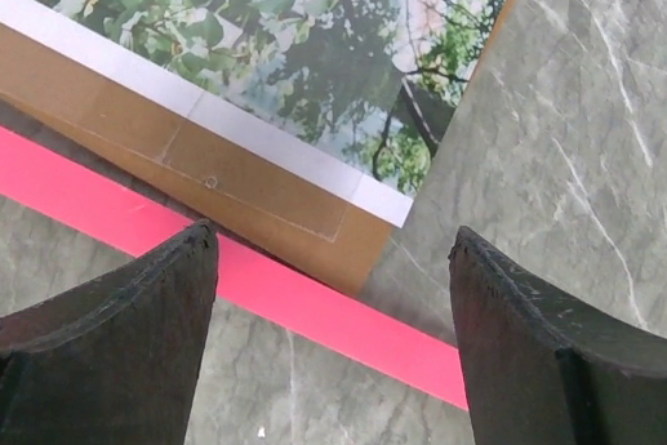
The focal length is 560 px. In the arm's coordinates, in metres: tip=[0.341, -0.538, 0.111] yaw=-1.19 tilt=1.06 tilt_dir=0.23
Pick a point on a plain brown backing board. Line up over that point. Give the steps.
Plain brown backing board: at (238, 199)
Going straight down, the gripper lands at: (289, 241)
Gap right in the picture ≈ -0.022 m
Gap up in the picture ≈ 0.017 m
Picture right, in the arm's axes = (cos(yaw), sin(yaw)) = (cos(-1.19), sin(-1.19)) = (0.372, -0.928)
Picture up, in the arm's axes = (-sin(yaw), cos(yaw)) = (0.928, 0.372)
Move = gap right · picture right + gap up · picture up = -0.022 · (0.372, -0.928) + 0.017 · (0.928, 0.372) = (0.008, 0.027) m
New position = tip + move = (0.341, -0.538) + (0.008, 0.027) = (0.349, -0.511) m
Length of the move = √(0.008² + 0.027²) = 0.028 m
Already lined up (within 0.02 m)? 0.028 ≥ 0.02, so no
